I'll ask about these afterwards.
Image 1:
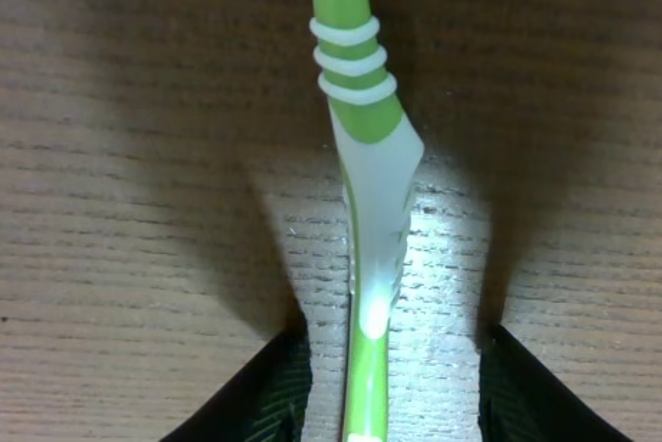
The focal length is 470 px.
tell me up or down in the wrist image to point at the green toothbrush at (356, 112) Up from the camera's view.
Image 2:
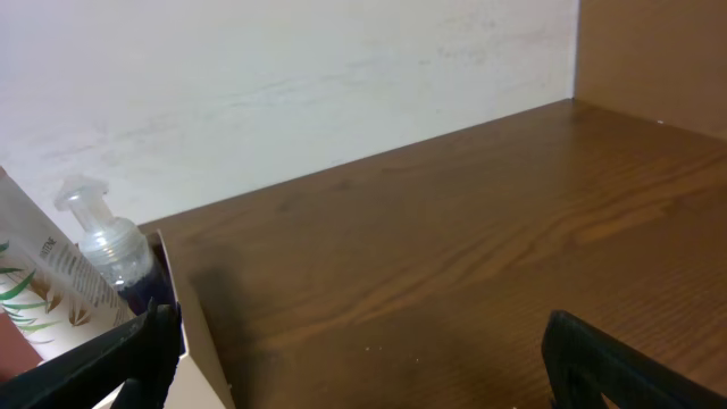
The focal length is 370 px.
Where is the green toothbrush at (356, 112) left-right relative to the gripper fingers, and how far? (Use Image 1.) 0.2 centimetres left to line up with the green toothbrush at (356, 112).
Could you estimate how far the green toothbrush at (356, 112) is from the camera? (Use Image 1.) Depth: 5.7 centimetres.
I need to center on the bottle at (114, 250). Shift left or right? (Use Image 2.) The bottle at (114, 250)? left.
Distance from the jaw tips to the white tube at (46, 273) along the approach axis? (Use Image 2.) It's 7.7 centimetres.
